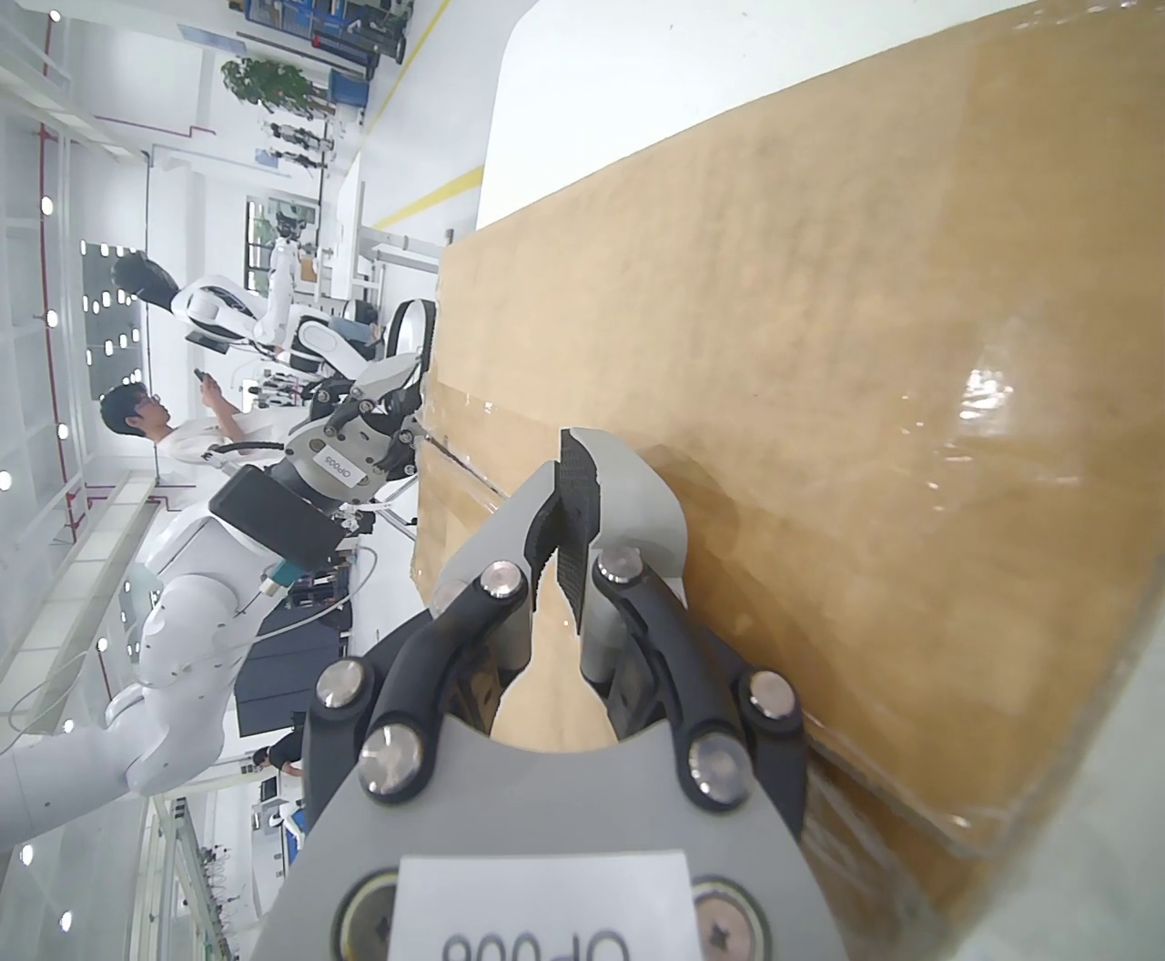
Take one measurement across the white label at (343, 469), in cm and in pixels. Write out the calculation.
Physical size ≈ 3.6 cm
Edge pixels: (319, 451), (360, 482)
Size in the image = sqrt((360 - 319)^2 + (482 - 451)^2) = 51 px
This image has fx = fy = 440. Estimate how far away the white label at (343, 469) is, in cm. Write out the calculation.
Distance = focal length * physical size / size in the image = 440 * 3.6 / 51 = 31.1 cm
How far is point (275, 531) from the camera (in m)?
0.23
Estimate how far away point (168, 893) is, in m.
4.25
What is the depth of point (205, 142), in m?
5.82
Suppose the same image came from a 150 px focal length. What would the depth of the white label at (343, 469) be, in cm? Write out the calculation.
Distance = focal length * physical size / size in the image = 150 * 3.6 / 51 = 10.6 cm
